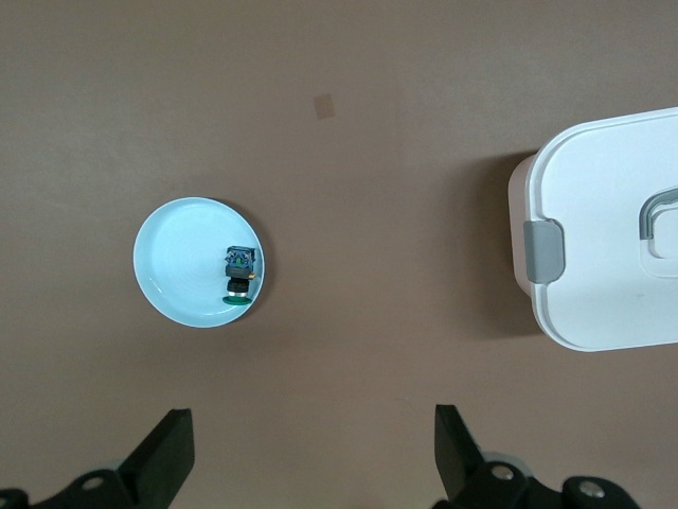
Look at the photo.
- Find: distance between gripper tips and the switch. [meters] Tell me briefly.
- The gap from the gripper tips to the switch is around 0.412 m.
